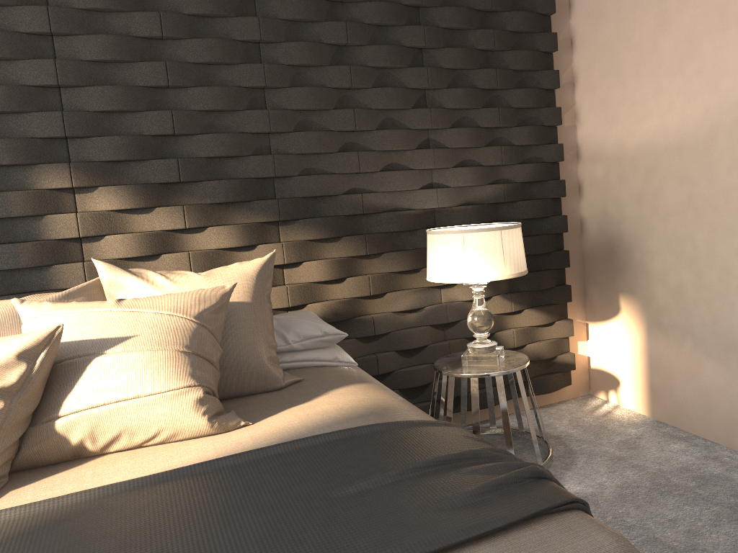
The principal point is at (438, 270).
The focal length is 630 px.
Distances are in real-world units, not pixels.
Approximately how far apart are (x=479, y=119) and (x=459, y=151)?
0.67ft

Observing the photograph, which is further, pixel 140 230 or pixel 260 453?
pixel 140 230

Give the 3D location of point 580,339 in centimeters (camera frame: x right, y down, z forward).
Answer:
(85, 41, 378)

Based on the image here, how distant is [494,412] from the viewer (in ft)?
10.7

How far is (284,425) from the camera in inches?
72.2

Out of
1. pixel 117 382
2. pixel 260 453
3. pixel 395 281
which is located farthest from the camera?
pixel 395 281

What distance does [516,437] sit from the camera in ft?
10.6

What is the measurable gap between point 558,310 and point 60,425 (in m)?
2.59

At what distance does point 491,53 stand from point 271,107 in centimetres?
121

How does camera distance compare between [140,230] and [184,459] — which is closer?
[184,459]

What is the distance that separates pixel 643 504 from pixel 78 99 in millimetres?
2745

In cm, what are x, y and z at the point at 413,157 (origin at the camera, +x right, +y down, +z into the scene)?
(-13, -56, 316)

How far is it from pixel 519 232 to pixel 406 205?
0.66 meters

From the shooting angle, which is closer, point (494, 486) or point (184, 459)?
point (494, 486)

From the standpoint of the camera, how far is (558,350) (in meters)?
3.63

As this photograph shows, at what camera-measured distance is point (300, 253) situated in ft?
9.65

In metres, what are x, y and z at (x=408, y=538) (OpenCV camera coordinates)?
(-0.06, 0.50, 1.18)

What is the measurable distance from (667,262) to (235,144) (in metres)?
2.11

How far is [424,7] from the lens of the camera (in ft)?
10.4

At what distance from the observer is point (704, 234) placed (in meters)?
2.90

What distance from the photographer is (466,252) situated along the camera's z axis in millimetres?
2684

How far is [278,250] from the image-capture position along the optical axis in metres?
2.88

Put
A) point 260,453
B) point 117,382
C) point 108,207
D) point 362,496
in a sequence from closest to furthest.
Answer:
1. point 362,496
2. point 260,453
3. point 117,382
4. point 108,207
